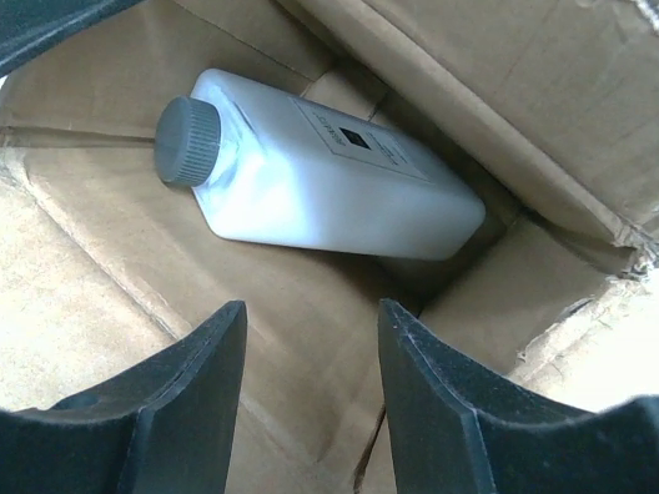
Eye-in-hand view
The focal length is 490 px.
**Now find how far the point at [135, 381] is from the point at [54, 10]. Report lengths in cm. Tell me briefly.**
Just about 10.5 centimeters.

**Is the point at [135, 381] nearer the camera than the point at [89, 479], or is it the reverse? Tell me briefly.**
Should be the point at [89, 479].

**Ranking the point at [199, 399] and the point at [89, 470] by distance from the camera, which comes out farther? Tell me briefly.**
Looks like the point at [199, 399].

**How far into the scene is the point at [225, 475], counting from the camera, in cm? Answer in a sentence.**
I'd estimate 11.6 centimeters.

**does the point at [54, 10] exceed 30 centimeters in distance from the camera**
Nope

**Looking at this photo, what's the depth of the point at [413, 331], in cm? Tell me briefly.**
Somewhere near 11.6 centimeters.

